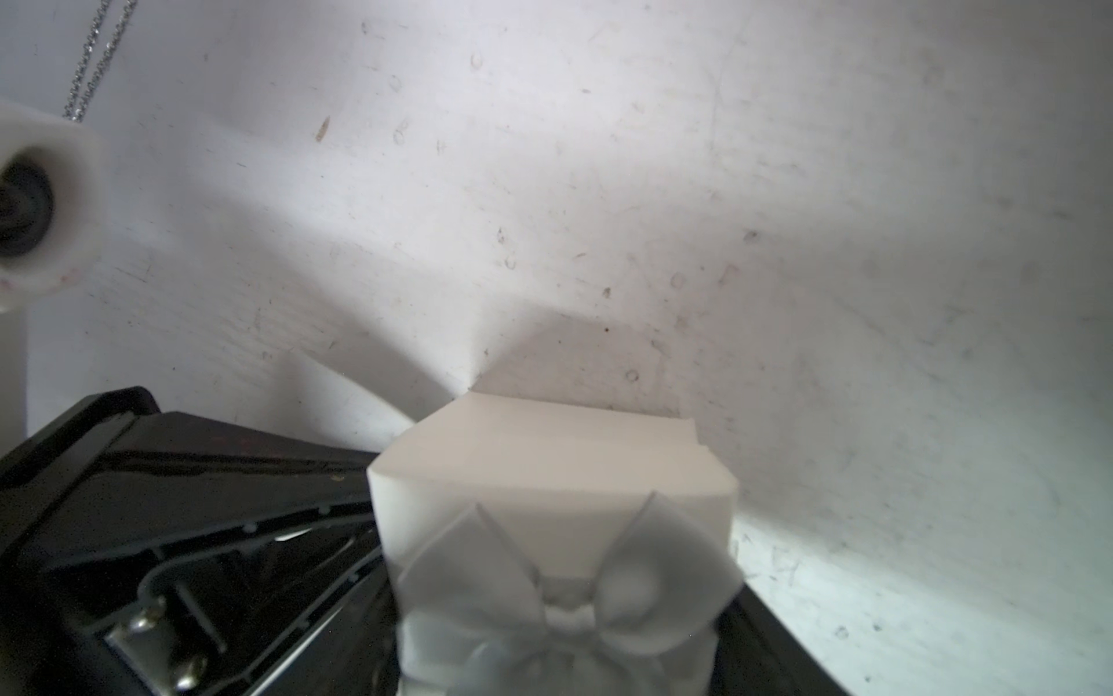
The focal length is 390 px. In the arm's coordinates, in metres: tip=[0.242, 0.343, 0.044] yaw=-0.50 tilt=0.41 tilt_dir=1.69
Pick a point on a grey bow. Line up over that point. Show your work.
Grey bow: pixel (566, 578)
Where the gripper would land: (555, 566)
Error right in the picture: about 0.007 m
Error up in the picture: about 0.012 m, after correcting for the viewing angle (in raw pixels, the point is below the landing spot)
Picture right, in the arm's axes = (cos(yaw), sin(yaw)) = (cos(-0.50), sin(-0.50)) = (0.878, -0.479)
Picture up, in the arm's axes = (-sin(yaw), cos(yaw)) = (0.479, 0.878)
Move = error right * picture right + error up * picture up = 0.007 * (0.878, -0.479) + 0.012 * (0.479, 0.878) = (0.012, 0.007) m
Goal = tip + move = (0.242, 0.343) + (0.012, 0.007) = (0.254, 0.350) m
Length of the move = sqrt(0.012^2 + 0.007^2) = 0.014 m
Lined up already (within 0.02 m)? 0.014 < 0.02, so yes
